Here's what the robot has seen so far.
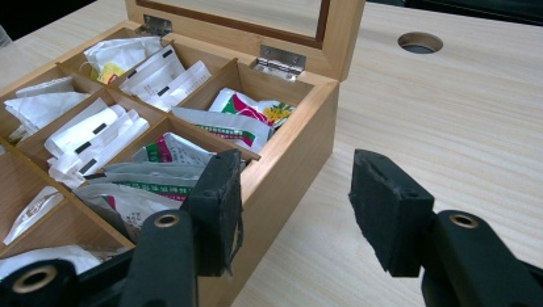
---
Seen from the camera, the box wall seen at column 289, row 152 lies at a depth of 16.2 cm.
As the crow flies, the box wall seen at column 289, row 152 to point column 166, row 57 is 14.6 cm.
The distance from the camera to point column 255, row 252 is 17.9 cm.
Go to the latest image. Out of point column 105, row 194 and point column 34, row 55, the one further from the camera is point column 34, row 55.
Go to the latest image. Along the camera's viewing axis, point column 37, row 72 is 23.2 cm out.
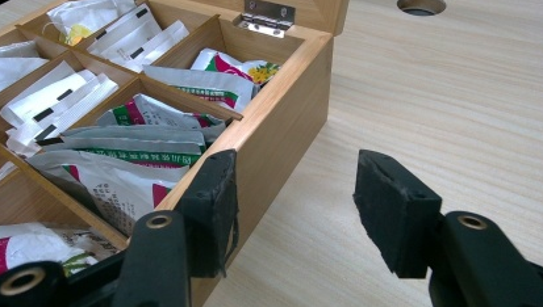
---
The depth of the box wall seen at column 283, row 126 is 15.4 cm.
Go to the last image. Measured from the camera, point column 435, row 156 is 19.6 cm away.
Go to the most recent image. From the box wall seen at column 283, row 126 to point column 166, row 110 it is 6.0 cm.
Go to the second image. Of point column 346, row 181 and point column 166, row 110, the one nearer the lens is point column 166, row 110.
